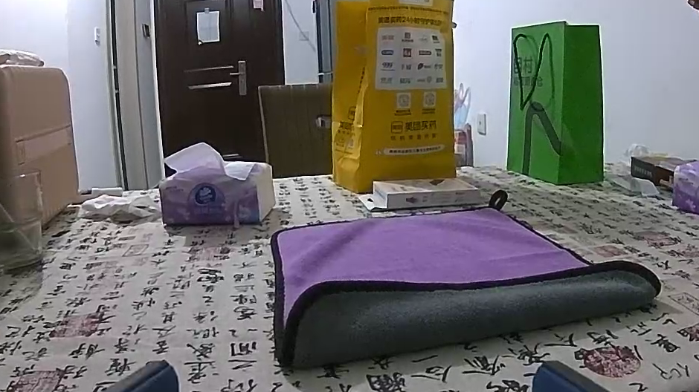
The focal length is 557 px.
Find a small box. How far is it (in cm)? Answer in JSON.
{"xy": [424, 192], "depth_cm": 73.9}
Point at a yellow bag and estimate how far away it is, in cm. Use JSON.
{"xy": [394, 91], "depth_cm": 80.6}
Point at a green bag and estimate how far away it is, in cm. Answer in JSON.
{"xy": [558, 102], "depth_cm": 85.2}
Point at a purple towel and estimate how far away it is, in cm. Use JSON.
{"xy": [427, 247], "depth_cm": 56.6}
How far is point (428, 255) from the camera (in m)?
0.538
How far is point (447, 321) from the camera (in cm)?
36.1
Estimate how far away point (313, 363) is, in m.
0.342
